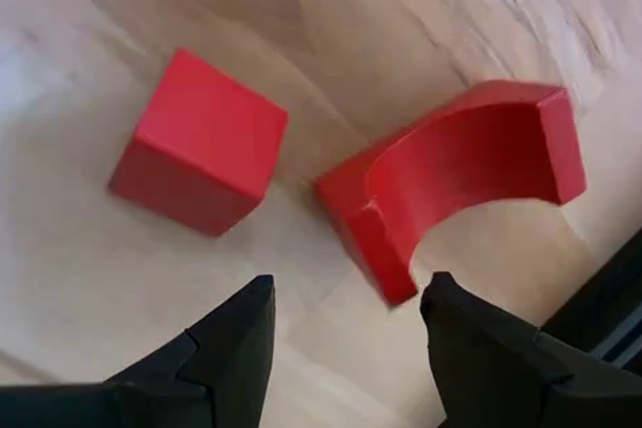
(1) Operator question: how far should I jog the arm left/right and up/down to center on the red cube?
(1) 3.7 centimeters left, then 3.8 centimeters up
(2) 3.7 centimeters right, then 3.8 centimeters up
(3) 3.7 centimeters left, then 3.8 centimeters down
(4) 3.7 centimeters right, then 3.8 centimeters down
Solution: 1
